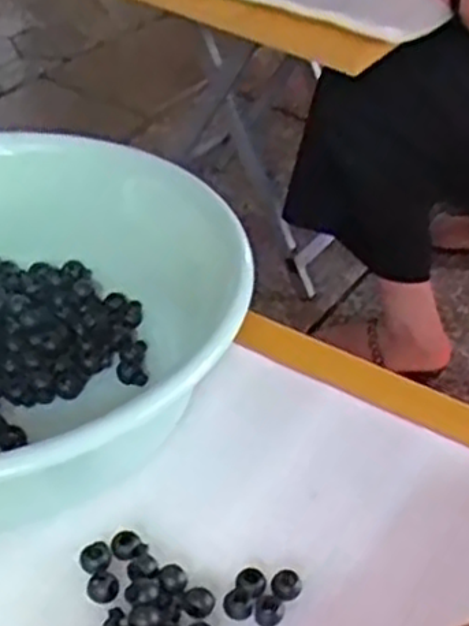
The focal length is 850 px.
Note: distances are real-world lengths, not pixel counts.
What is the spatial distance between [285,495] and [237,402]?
2.94 inches

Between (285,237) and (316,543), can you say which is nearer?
(316,543)

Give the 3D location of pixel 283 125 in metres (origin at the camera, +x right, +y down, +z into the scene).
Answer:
(0.121, -0.442, 2.104)

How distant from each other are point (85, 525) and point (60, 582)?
3.8 cm

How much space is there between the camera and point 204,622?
16.01 inches

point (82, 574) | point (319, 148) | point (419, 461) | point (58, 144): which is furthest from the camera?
point (319, 148)

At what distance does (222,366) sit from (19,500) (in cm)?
15.1

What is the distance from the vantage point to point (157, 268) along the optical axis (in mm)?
594

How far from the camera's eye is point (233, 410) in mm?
519

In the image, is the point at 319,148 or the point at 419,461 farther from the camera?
the point at 319,148

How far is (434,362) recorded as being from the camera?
131.6 centimetres

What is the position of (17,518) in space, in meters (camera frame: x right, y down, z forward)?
(-0.117, 0.111, 0.462)

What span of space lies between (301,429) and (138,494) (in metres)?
0.105

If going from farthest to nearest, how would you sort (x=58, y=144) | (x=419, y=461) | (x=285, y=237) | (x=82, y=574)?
(x=285, y=237) → (x=58, y=144) → (x=419, y=461) → (x=82, y=574)

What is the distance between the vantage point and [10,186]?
593 millimetres

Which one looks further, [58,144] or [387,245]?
[387,245]

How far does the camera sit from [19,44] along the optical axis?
242.1 centimetres

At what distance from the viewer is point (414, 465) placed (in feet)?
1.597

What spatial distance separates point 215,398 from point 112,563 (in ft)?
0.427

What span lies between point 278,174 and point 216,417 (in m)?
1.430

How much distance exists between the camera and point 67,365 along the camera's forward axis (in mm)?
541

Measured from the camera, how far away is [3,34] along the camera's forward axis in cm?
246.9

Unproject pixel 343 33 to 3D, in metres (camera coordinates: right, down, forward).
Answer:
(0.129, -0.319, 1.026)
